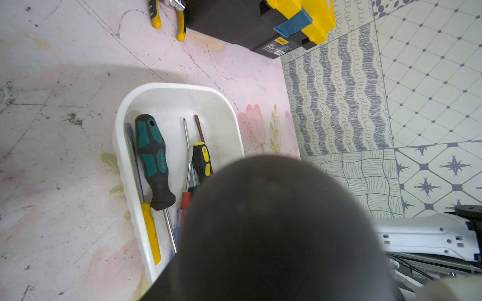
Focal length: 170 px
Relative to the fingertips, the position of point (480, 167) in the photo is higher.
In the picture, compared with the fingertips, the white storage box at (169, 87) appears higher.
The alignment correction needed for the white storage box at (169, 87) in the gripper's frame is 76 mm left and 58 mm up.
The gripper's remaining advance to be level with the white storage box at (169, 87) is 134 mm.
